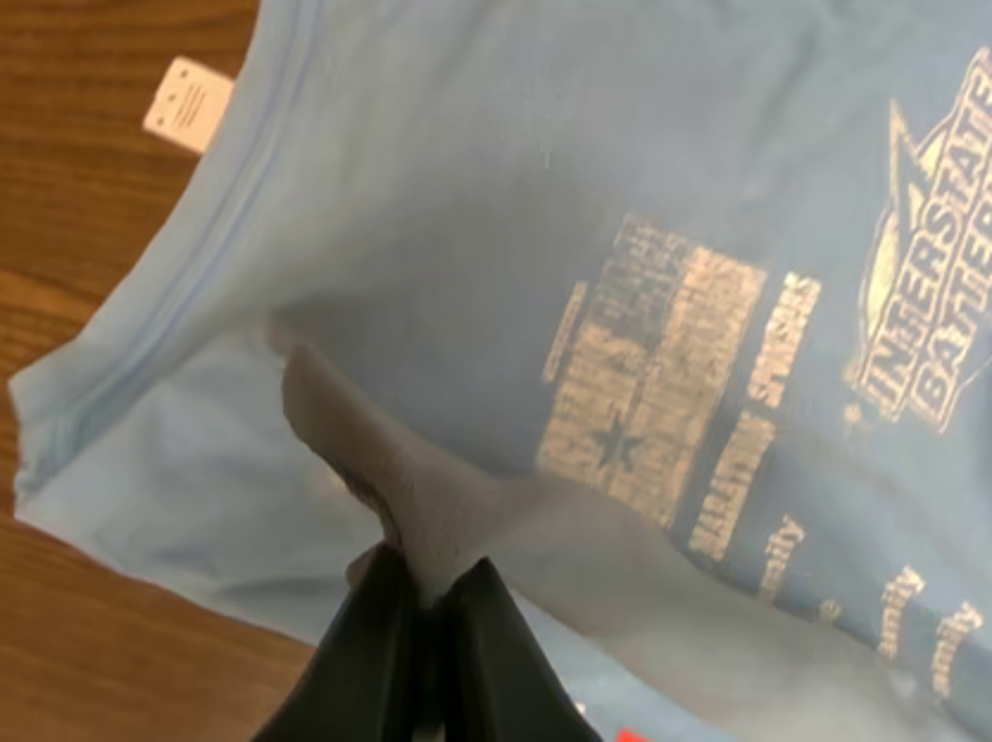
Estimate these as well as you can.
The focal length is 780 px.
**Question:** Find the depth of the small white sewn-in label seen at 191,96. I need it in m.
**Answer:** 0.258 m

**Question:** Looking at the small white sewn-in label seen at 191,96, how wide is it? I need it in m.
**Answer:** 0.023 m

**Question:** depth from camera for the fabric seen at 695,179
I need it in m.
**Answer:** 0.256 m

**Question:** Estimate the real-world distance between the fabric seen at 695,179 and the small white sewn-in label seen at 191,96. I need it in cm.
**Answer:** 17.0 cm

